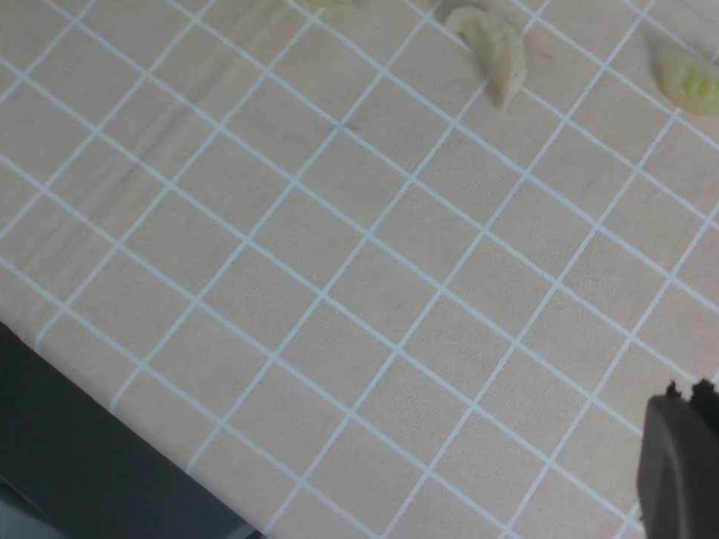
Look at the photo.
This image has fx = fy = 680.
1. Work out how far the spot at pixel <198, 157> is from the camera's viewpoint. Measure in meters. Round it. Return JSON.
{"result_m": 0.37}
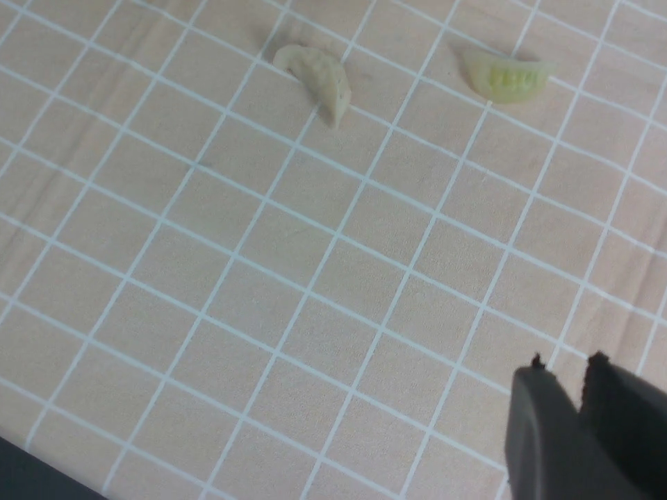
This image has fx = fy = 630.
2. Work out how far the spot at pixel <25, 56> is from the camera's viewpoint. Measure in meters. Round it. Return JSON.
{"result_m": 0.40}
